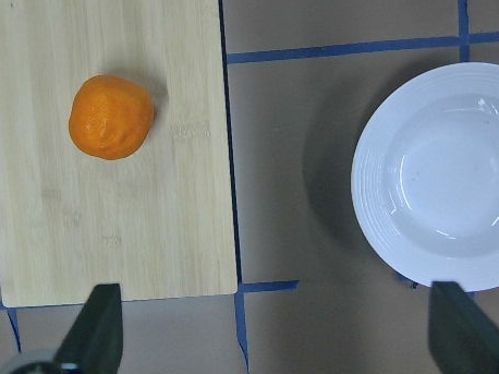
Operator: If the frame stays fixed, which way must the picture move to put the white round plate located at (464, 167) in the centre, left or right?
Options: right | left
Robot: left
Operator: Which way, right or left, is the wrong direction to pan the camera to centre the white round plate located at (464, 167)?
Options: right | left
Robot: left
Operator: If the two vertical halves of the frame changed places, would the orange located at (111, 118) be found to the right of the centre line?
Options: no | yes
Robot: yes
